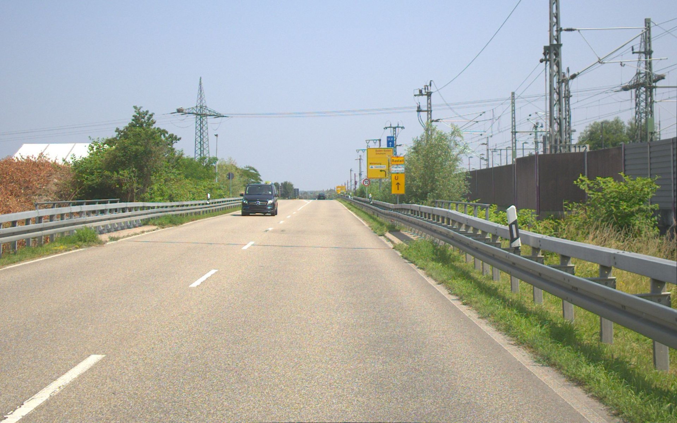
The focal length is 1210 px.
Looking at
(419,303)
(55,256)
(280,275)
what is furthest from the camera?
(55,256)

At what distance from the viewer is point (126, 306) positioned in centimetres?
1591

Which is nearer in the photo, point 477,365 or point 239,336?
point 477,365

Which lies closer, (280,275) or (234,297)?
(234,297)

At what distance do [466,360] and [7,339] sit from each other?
184 inches

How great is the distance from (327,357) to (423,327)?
2.73m

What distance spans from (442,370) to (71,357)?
3.38 m

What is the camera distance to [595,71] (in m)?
49.5

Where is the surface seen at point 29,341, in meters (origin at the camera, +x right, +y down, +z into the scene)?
(-3.08, 1.34, 12.11)

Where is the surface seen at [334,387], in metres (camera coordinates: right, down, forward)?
(-0.01, 1.42, 9.53)

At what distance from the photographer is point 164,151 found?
5303 centimetres

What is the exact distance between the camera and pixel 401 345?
39.6ft

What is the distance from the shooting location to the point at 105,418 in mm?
8206

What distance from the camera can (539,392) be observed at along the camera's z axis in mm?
9286

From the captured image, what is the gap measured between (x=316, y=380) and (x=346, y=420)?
66.5 inches

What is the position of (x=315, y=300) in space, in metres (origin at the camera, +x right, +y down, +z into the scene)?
(-0.29, 1.30, 16.90)

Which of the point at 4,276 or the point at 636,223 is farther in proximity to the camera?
the point at 636,223

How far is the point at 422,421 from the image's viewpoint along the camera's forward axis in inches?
322

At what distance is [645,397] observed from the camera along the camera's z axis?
28.0 ft

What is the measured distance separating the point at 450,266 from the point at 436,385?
502 inches

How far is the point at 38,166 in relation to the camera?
60.7 metres

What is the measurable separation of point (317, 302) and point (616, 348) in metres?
5.39

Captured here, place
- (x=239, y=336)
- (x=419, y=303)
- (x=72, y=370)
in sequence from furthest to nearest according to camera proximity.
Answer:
(x=419, y=303) → (x=239, y=336) → (x=72, y=370)
